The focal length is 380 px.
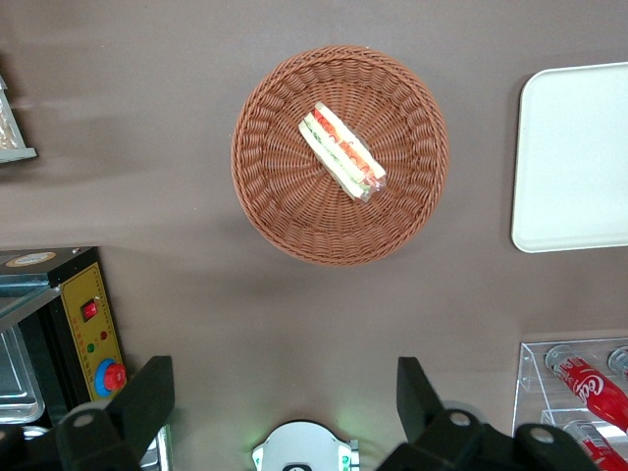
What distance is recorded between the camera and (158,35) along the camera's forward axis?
1.718ft

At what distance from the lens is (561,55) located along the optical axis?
52.0cm

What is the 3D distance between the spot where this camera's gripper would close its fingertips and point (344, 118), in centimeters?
43.3

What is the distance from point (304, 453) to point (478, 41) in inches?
27.08

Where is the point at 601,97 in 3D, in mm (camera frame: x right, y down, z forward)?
(402, -201, 533)

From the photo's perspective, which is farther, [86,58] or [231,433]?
[231,433]

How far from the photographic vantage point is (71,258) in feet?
1.837

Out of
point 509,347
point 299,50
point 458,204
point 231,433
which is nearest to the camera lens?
point 299,50

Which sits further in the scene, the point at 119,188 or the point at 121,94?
the point at 119,188

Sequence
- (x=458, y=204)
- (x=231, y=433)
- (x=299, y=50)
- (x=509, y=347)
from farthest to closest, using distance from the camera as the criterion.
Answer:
(x=231, y=433) → (x=509, y=347) → (x=458, y=204) → (x=299, y=50)

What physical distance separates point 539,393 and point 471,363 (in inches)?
5.68

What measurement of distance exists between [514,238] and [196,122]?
0.517 m

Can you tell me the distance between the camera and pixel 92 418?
0.345 ft

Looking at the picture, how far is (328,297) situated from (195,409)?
339 millimetres

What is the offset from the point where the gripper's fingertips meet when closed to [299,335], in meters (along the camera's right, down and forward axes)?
(-0.017, 0.111, 0.495)

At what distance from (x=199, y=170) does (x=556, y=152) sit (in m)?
0.532

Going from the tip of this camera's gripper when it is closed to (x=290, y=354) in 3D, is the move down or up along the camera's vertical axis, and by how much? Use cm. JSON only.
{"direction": "down", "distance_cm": 14.9}

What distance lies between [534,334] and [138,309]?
68.0 cm

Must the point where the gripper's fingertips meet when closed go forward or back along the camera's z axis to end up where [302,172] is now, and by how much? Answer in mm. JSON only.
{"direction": "forward", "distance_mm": 397}

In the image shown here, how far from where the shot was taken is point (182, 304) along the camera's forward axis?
646mm

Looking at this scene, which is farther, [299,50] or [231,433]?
[231,433]

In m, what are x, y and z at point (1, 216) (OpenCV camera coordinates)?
(-0.505, -0.039, 0.607)

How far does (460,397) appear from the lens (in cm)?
69.1

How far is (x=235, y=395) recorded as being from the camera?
2.294 ft

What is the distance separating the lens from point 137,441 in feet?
0.390

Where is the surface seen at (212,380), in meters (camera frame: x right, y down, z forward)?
(-0.190, 0.254, 0.690)

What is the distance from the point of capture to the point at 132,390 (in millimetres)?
121
